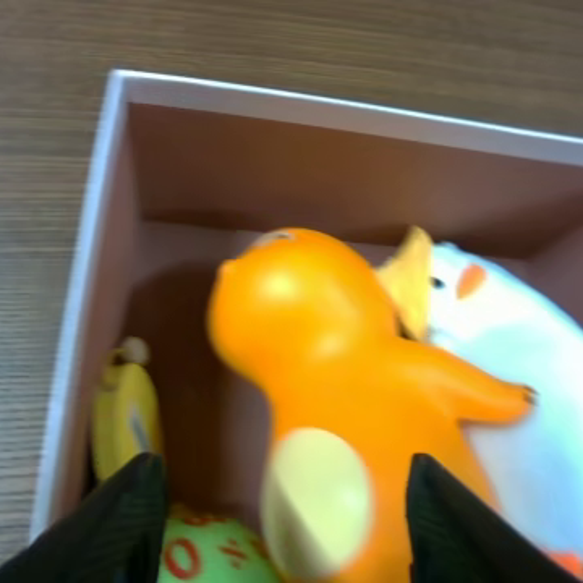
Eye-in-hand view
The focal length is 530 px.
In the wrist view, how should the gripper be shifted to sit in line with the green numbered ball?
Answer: Left by 2.0 cm; down by 5.9 cm
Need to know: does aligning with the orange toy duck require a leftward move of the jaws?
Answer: No
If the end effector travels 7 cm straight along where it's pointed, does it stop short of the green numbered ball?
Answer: No
